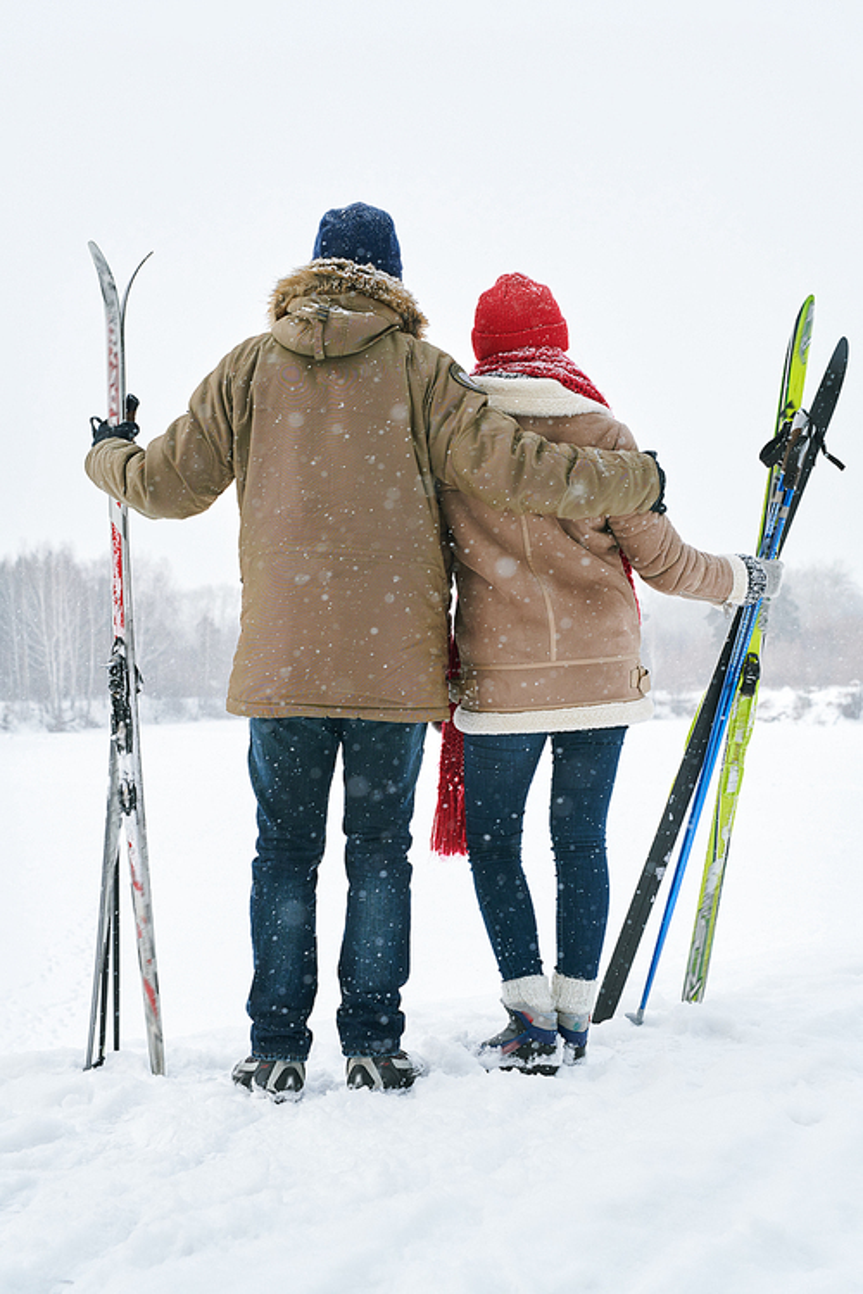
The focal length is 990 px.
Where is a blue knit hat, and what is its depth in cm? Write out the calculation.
Pixel: (359, 238)
Endpoints: (320, 225), (401, 252)
Size in the image = √((401 − 320)² + (252 − 225)²) = 85 px
Physical size ≈ 16.9 cm
Depth = focal length × physical size ÷ size in the image = 990 × 16.9 ÷ 85 = 196.8 cm
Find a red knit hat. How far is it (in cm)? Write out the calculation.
Pixel: (516, 318)
Endpoints: (475, 321), (561, 314)
Size in the image = √((561 − 475)² + (321 − 314)²) = 86 px
Physical size ≈ 18.2 cm
Depth = focal length × physical size ÷ size in the image = 990 × 18.2 ÷ 86 = 209.5 cm
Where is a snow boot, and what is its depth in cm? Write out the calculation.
Pixel: (525, 1029)
Endpoints: (518, 1070), (535, 975)
Size in the image = √((535 − 518)² + (1070 − 975)²) = 97 px
Physical size ≈ 19.5 cm
Depth = focal length × physical size ÷ size in the image = 990 × 19.5 ÷ 97 = 199.0 cm
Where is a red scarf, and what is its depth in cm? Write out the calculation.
Pixel: (542, 370)
Endpoints: (480, 359), (604, 397)
Size in the image = √((604 − 480)² + (397 − 359)²) = 130 px
Physical size ≈ 27.0 cm
Depth = focal length × physical size ÷ size in the image = 990 × 27.0 ÷ 130 = 205.6 cm
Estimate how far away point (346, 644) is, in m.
1.834
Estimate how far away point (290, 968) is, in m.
1.880
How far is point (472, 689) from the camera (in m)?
2.028
